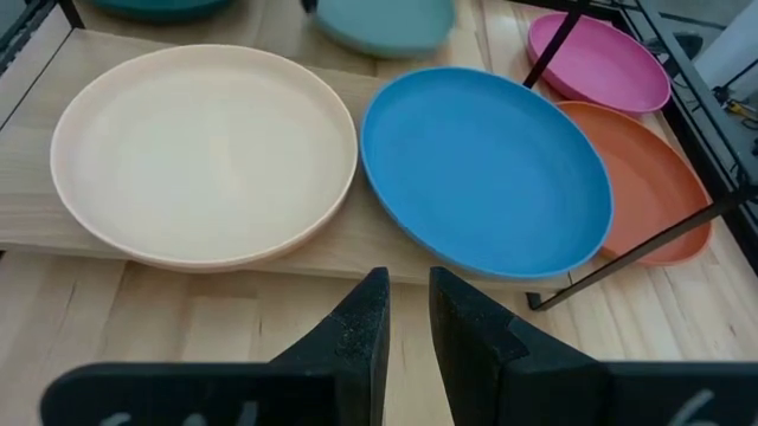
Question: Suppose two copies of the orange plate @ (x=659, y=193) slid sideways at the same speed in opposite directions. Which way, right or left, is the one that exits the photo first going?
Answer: right

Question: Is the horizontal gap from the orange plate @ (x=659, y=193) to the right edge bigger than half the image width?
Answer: no

